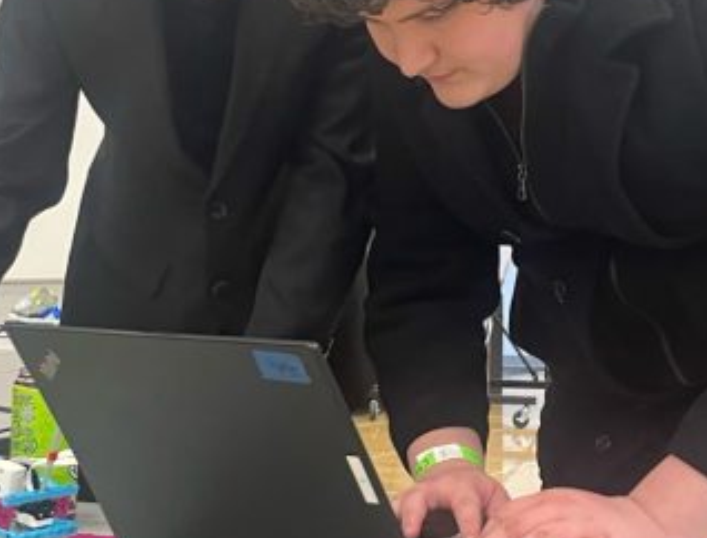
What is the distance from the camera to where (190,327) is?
152 cm

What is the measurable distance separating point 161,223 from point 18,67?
0.21 meters

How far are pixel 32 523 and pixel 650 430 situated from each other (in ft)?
1.59

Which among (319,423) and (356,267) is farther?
(356,267)

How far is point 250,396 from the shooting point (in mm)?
793

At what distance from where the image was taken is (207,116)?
1456 millimetres

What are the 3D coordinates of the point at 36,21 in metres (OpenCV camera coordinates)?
(-0.32, -0.25, 1.48)

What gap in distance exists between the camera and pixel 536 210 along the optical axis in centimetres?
110

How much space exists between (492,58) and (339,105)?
0.46 meters

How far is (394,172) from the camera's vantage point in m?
1.19

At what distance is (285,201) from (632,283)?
0.44 meters

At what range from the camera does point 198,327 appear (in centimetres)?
152

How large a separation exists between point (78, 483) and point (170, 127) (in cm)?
35

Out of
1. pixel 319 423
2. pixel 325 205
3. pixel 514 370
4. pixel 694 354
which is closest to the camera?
pixel 319 423

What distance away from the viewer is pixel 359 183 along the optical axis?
4.50ft

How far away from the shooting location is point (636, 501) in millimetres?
922

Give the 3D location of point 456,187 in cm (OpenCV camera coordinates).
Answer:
(8, -6, 113)

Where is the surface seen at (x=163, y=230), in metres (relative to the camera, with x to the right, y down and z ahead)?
(-0.19, -0.04, 1.49)

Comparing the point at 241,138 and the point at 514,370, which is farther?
the point at 514,370

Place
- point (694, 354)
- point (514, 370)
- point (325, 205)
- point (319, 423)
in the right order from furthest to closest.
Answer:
point (514, 370), point (325, 205), point (694, 354), point (319, 423)

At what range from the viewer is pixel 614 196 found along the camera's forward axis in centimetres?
103

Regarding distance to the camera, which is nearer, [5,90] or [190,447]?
[190,447]

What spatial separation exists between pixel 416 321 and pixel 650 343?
7.4 inches
